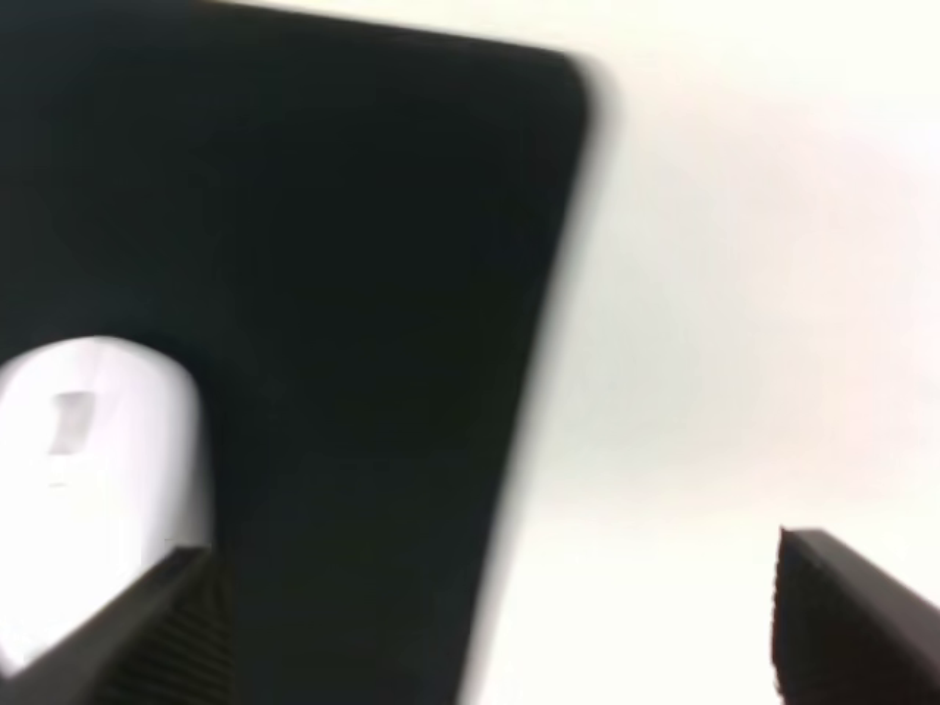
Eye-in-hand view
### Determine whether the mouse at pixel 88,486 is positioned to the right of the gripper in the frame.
Nope

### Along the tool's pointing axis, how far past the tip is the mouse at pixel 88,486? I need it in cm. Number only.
14.3

